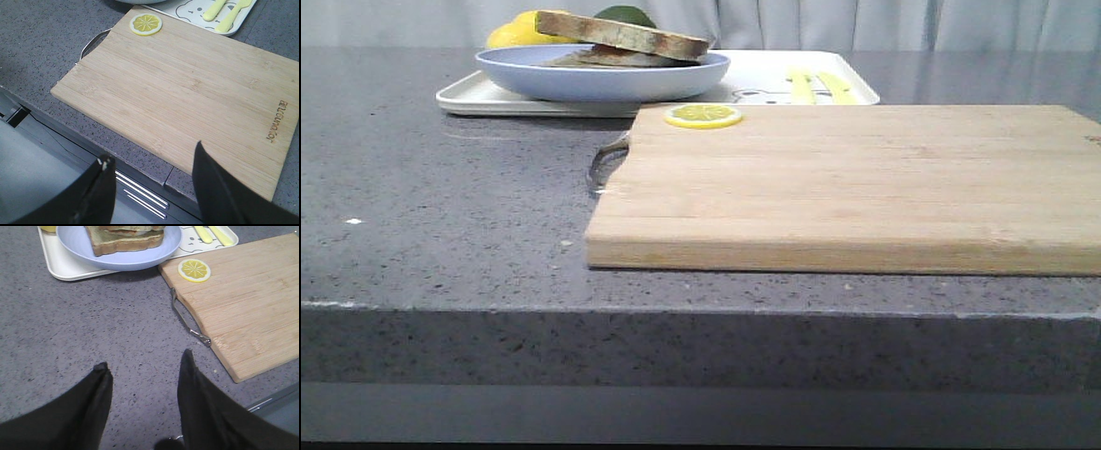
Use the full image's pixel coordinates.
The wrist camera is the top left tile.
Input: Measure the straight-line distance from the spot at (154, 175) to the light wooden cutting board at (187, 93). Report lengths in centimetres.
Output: 12.6 centimetres
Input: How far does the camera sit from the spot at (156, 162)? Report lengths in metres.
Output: 0.303 metres
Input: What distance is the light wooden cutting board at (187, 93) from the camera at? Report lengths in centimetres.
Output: 33.8 centimetres
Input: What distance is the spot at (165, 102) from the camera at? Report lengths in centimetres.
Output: 33.2 centimetres
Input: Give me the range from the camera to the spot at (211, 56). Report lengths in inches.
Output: 14.7 inches
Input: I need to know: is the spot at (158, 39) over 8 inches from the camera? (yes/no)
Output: yes
